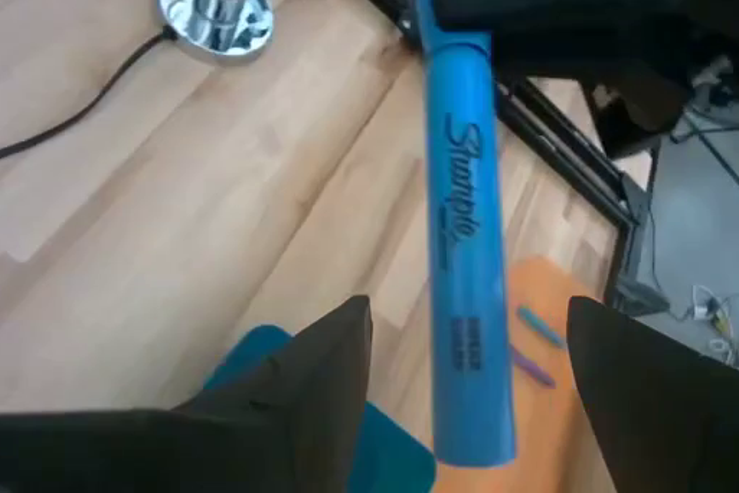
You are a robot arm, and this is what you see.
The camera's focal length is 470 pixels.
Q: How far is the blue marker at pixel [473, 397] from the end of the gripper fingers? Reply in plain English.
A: The Euclidean distance from the gripper fingertips to the blue marker at pixel [473, 397] is 1.9 cm.
